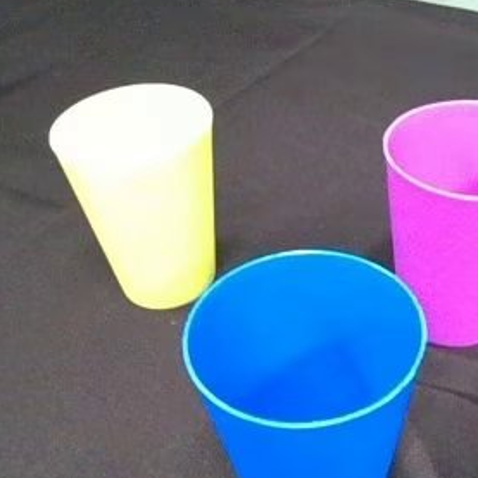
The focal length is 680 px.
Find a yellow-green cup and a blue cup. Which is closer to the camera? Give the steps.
Yellow-green cup: pixel (154, 213), depth ≈ 26.3 cm
Blue cup: pixel (302, 344), depth ≈ 22.3 cm
Comparison: 22.3 < 26.3
Closer: blue cup
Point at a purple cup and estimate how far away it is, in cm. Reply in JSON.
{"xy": [475, 169], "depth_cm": 27.6}
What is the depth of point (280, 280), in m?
0.209
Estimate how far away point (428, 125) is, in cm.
26.3
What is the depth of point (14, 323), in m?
0.311
